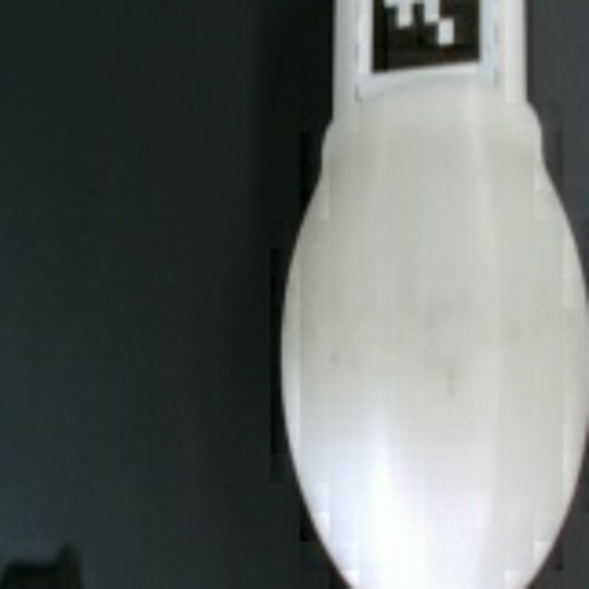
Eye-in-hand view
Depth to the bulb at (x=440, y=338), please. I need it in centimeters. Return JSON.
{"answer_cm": 9.3}
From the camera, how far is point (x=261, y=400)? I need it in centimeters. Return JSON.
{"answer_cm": 14.9}
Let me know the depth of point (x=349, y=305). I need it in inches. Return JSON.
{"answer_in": 3.8}
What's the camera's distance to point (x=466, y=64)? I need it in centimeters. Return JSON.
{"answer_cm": 10.4}
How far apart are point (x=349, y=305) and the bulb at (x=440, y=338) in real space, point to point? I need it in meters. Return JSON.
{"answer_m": 0.015}
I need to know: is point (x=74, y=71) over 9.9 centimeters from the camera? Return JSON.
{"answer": true}
